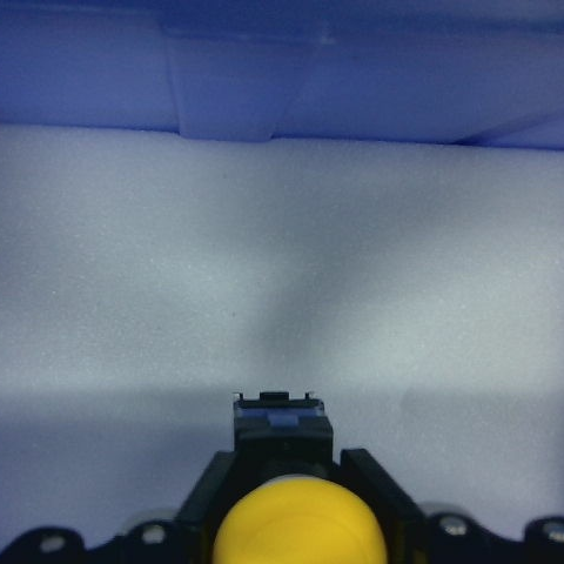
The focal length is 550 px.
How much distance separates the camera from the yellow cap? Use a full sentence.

The distance between the lens and the yellow cap is 11.4 centimeters.

